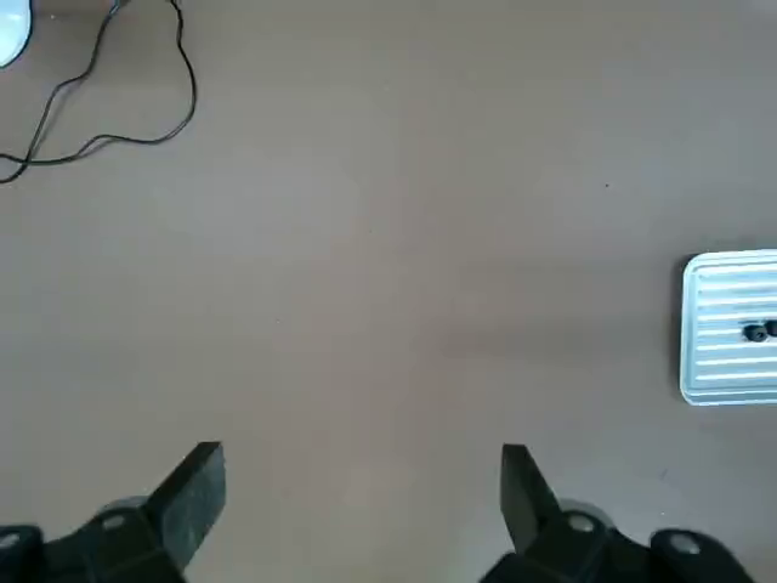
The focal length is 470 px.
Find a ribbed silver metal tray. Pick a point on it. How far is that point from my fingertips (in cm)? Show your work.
Where the fingertips would meet: pixel (365, 451), depth: about 15.6 cm
Ribbed silver metal tray: pixel (730, 288), depth: about 59.4 cm
Forward = object depth - fingertip depth = 59.4 - 15.6 = 43.8 cm
Right of the fingertips: about 44.1 cm
Down from the fingertips: about -6.3 cm
Straight-line distance = sqrt(forward^2 + right^2 + down^2) = sqrt(43.8^2 + 44.1^2 + (-6.3)^2) = 62.5 cm
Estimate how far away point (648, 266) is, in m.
0.596
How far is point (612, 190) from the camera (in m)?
0.584
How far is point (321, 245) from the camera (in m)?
0.604
